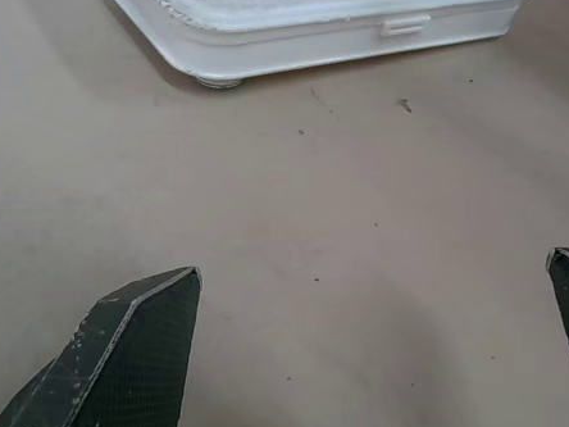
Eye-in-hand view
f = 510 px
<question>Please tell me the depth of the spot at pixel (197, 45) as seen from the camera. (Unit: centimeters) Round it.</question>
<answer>18 cm.</answer>
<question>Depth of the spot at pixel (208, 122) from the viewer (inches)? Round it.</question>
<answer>7 in.</answer>
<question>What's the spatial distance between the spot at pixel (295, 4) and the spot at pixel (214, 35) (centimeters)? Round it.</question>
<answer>3 cm.</answer>
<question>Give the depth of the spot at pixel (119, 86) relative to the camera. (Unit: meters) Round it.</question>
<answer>0.19 m.</answer>
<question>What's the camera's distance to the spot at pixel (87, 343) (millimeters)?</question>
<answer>68 mm.</answer>
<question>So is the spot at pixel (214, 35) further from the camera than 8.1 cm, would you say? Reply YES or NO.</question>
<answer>YES.</answer>
